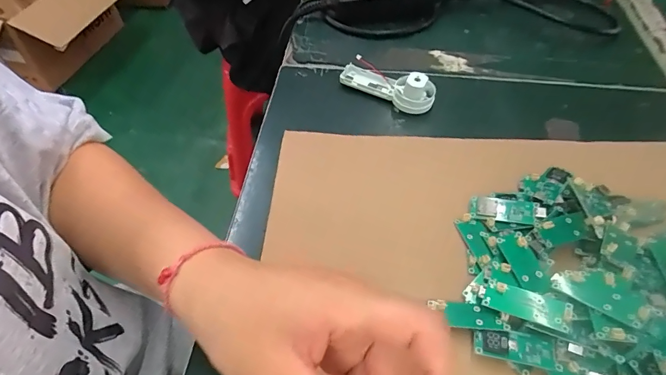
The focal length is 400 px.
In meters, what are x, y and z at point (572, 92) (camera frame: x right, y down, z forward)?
(0.238, -0.094, 0.399)

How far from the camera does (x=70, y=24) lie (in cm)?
156.0

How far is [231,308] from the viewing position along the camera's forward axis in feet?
0.565

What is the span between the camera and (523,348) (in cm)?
23.6

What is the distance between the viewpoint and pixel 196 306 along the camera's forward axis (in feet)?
0.604

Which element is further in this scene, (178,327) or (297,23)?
(297,23)

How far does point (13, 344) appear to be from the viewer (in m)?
0.168

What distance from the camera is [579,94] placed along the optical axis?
39.5 centimetres

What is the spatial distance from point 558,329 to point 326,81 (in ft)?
0.962

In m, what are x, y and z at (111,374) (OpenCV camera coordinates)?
(-0.123, 0.103, 0.222)

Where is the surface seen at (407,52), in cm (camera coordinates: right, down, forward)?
(7.8, -14.1, 42.0)

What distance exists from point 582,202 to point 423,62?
207 millimetres

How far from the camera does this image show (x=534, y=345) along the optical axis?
23.6 centimetres

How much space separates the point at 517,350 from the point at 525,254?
63 millimetres

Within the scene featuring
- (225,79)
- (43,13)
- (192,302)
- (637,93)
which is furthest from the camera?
(43,13)

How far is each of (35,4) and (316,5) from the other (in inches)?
62.75

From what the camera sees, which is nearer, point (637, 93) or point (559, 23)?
point (637, 93)

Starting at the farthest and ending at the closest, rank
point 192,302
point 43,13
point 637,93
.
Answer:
1. point 43,13
2. point 637,93
3. point 192,302

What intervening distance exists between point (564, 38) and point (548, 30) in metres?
0.020

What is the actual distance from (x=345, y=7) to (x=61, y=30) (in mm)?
1594

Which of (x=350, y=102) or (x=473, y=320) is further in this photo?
(x=350, y=102)

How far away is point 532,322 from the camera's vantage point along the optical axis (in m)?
0.239

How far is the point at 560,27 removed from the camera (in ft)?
1.479
